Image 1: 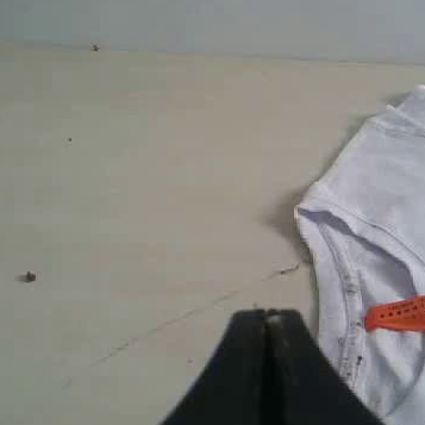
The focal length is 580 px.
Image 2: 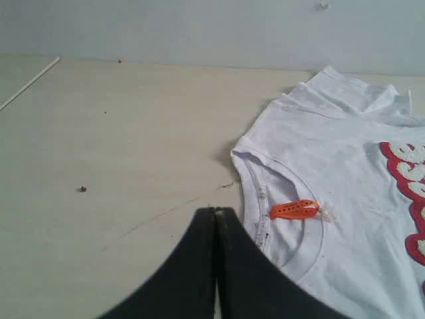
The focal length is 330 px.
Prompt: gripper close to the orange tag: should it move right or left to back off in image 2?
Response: Left.

